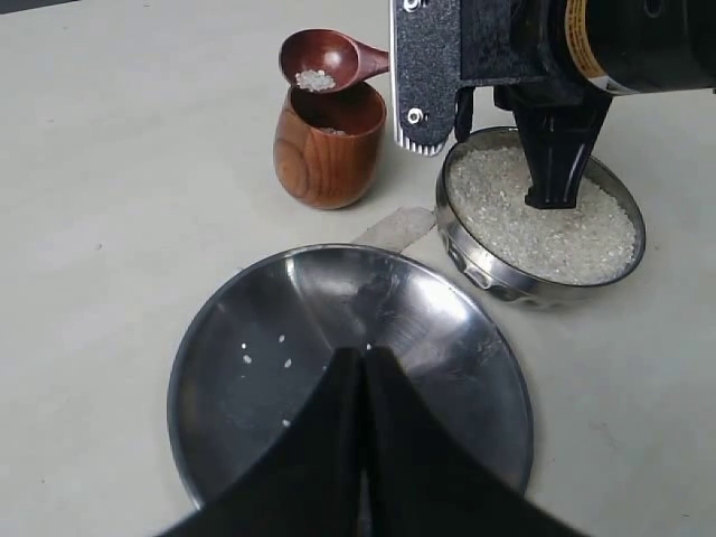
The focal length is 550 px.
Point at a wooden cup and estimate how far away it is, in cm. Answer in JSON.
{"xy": [324, 167], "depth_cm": 35.3}
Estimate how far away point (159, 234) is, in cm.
35.9
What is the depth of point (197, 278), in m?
0.345
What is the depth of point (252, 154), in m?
0.420
